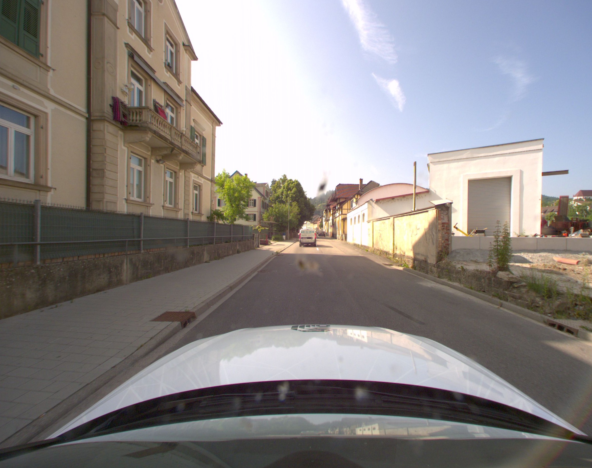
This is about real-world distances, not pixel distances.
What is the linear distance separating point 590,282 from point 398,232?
7.49 metres

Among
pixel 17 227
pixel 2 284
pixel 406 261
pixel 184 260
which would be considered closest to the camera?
pixel 2 284

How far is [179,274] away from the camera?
25.7 ft

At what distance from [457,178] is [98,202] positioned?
19.8 m

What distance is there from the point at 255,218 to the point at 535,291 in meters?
51.0

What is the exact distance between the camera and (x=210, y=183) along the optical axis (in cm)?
1929

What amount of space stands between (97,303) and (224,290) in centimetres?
241

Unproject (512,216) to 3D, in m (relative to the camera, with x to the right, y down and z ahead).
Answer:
(13.73, -1.08, 14.52)

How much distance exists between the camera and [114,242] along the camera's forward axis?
20.1 feet

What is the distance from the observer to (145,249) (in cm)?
727

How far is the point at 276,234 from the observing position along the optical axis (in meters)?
40.3

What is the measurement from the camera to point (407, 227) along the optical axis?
11.2m

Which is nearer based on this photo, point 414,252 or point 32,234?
point 32,234

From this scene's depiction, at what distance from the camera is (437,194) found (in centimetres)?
1669

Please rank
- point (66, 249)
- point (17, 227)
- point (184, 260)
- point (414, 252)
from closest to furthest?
point (17, 227)
point (66, 249)
point (184, 260)
point (414, 252)

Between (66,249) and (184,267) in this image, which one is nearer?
(66,249)

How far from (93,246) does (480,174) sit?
64.9 ft

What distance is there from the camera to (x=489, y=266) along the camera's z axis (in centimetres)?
619

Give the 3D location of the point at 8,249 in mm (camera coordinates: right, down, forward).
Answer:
(-4652, 248, 4115)

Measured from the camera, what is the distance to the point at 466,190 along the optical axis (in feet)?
51.5

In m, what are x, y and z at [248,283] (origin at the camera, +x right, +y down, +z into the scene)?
(-1.46, 1.49, 7.42)

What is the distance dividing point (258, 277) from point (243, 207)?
3748cm
